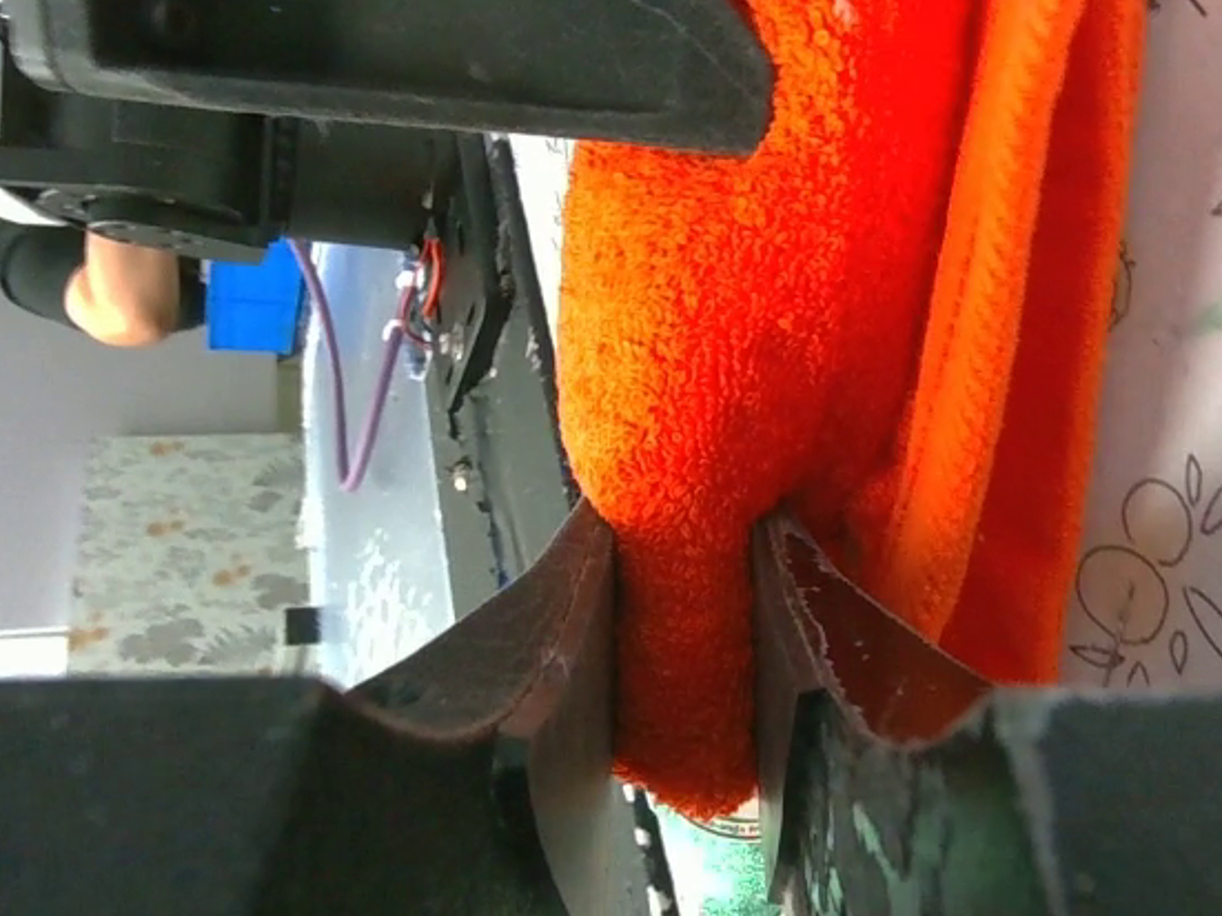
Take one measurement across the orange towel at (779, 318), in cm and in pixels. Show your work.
Actual span ≈ 6.8 cm
Edges: (563, 294), (1098, 355)
Span in pixels = √((1098 - 563)² + (355 - 294)²) = 538 px
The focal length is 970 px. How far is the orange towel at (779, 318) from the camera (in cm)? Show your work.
Depth = focal length × actual span / span in pixels = 970 × 6.8 / 538 = 12.3 cm
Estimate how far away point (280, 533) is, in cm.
216.6
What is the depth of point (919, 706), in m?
0.07
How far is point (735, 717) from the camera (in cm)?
12.8
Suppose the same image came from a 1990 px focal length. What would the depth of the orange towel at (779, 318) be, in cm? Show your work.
Depth = focal length × actual span / span in pixels = 1990 × 6.8 / 538 = 25.2 cm
